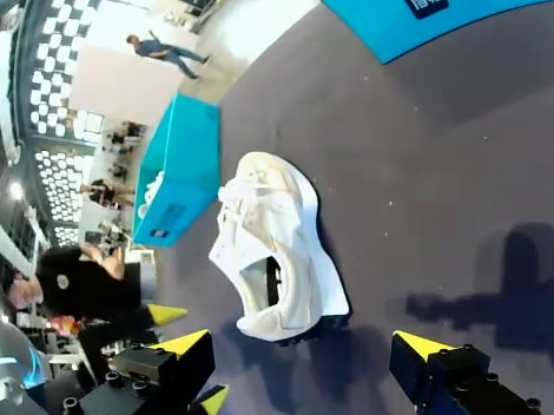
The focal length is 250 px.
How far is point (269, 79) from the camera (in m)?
0.45
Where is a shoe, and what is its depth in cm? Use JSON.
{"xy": [269, 252], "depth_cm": 25.6}
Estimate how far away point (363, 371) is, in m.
0.26
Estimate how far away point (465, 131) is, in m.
0.20
